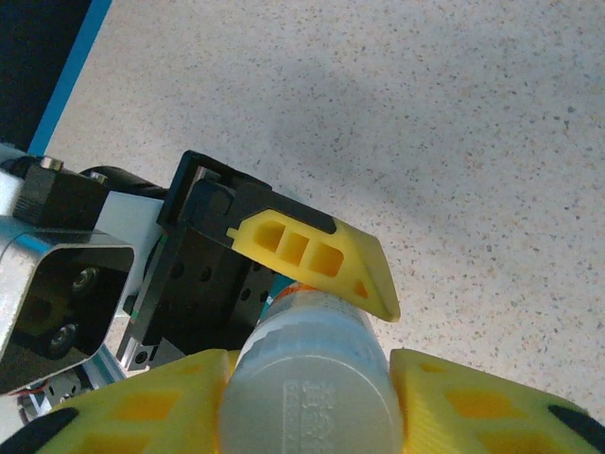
Point (171, 110) is at a depth of 0.447 meters.
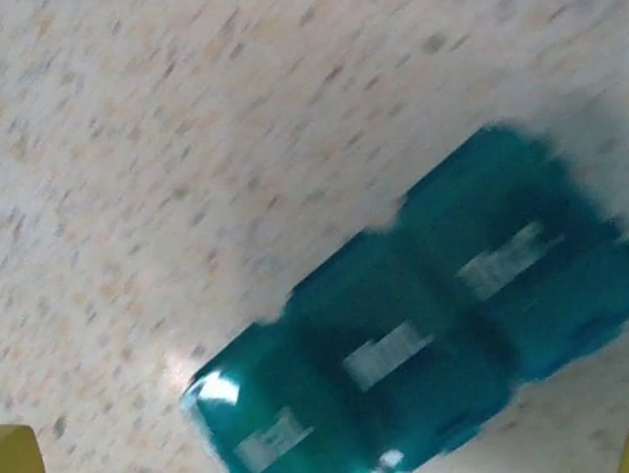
Point (618, 181) is at a depth of 0.120 meters.
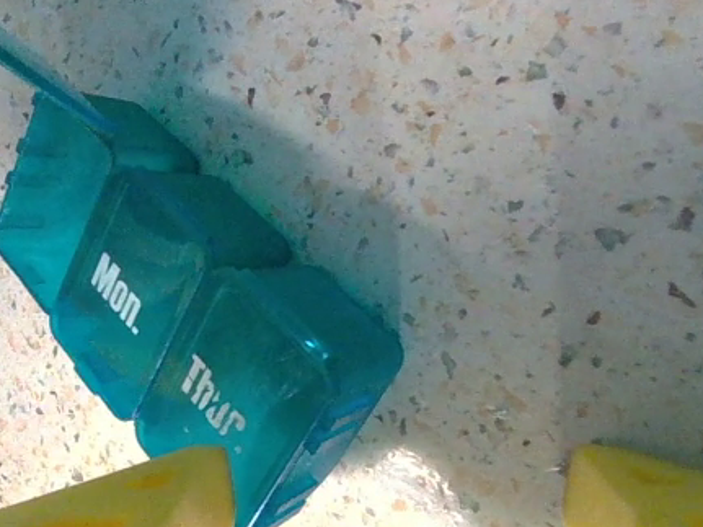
Point (535, 327) is at a depth of 0.095 meters.
